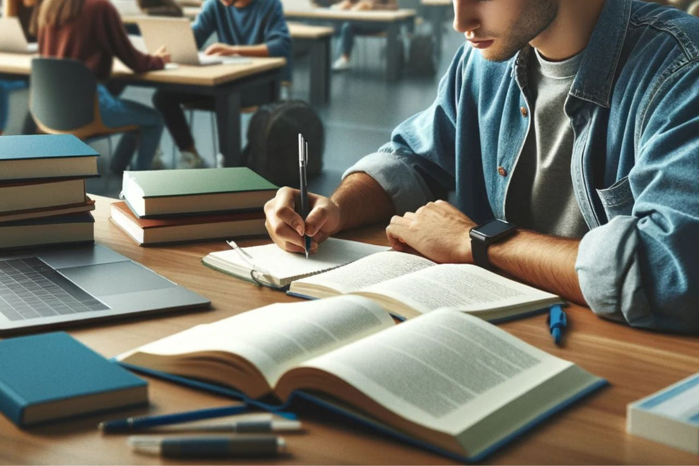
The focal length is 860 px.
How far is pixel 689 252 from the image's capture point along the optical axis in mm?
1098

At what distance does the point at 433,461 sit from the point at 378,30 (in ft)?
29.9

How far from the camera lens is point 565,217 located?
1534 mm

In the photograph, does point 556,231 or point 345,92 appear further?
point 345,92

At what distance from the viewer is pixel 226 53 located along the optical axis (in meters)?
5.05

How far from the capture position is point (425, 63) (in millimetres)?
9656

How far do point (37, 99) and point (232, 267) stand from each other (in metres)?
3.28

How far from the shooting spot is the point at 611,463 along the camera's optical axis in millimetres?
743

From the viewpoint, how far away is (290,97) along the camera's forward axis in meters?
8.05

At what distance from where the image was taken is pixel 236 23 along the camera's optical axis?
5.48 m

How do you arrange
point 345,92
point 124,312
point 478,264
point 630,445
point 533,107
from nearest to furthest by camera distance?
point 630,445, point 124,312, point 478,264, point 533,107, point 345,92

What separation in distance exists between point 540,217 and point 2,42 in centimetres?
414

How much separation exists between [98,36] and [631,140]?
3.49 m

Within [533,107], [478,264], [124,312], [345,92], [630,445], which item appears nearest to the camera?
[630,445]

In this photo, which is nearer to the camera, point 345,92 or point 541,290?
point 541,290

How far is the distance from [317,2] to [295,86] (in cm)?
138

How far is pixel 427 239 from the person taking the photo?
1.35 metres

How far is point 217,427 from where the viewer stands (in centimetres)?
77

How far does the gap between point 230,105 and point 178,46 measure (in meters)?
0.46

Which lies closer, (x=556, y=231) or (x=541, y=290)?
(x=541, y=290)

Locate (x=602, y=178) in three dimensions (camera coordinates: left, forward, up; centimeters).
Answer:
(-42, 142, 9)

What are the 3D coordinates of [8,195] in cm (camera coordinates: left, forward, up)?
(53, 134, 6)

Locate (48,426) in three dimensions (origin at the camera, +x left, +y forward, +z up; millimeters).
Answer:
(277, 792, -178)
